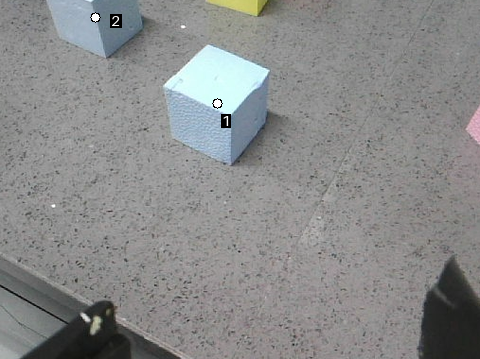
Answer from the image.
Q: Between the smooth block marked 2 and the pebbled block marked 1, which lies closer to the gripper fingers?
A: the pebbled block
